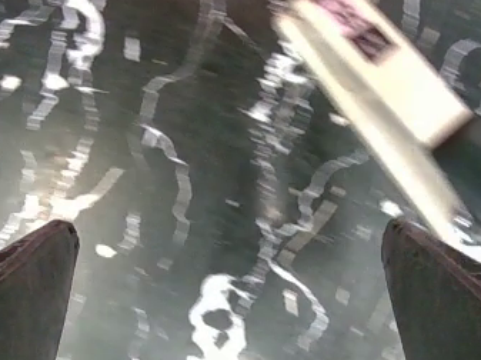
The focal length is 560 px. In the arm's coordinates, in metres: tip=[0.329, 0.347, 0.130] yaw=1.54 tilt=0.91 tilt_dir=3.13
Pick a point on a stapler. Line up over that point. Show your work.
Stapler: at (461, 175)
Spot straight below the gripper: (237, 216)
Gap right in the picture ≈ 0.085 m
Gap up in the picture ≈ 0.018 m
Picture right, in the arm's axes = (cos(yaw), sin(yaw)) = (cos(1.54), sin(1.54)) = (0.031, 1.000)
Picture up, in the arm's axes = (-sin(yaw), cos(yaw)) = (-1.000, 0.031)
Move = gap right × picture right + gap up × picture up = 0.085 × (0.031, 1.000) + 0.018 × (-1.000, 0.031) = (-0.015, 0.086) m
Goal = tip + move = (0.329, 0.347) + (-0.015, 0.086) = (0.314, 0.433) m
Distance to move = √((-0.015)² + 0.086²) = 0.087 m
Lined up already (within 0.02 m)? 0.087 ≥ 0.02, so no
